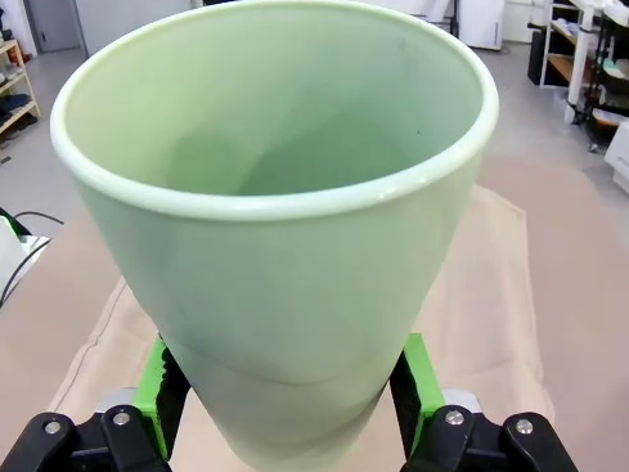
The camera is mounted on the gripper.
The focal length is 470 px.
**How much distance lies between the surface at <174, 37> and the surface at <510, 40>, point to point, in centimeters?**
406.9 cm or so.

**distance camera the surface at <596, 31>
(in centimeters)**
It's 198.4 cm away.

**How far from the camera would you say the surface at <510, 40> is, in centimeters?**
Roughly 344.6 cm.

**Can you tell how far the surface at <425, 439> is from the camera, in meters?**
Depth: 0.093 m.

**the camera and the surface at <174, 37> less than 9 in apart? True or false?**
true

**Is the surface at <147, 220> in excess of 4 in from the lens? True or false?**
false

